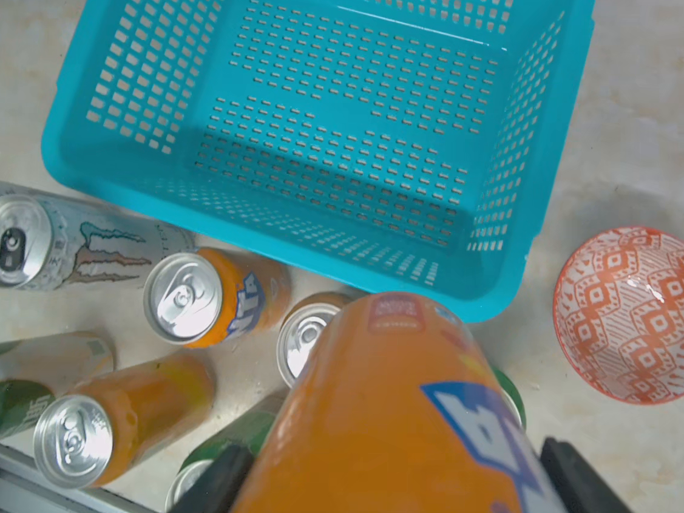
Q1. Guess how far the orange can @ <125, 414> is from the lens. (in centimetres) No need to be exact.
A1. 27 cm.

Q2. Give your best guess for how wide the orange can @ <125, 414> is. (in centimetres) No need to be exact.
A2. 6 cm.

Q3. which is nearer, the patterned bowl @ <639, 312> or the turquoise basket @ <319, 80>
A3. The patterned bowl.

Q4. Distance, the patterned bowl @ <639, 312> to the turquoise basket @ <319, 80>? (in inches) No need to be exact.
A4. 13 in.

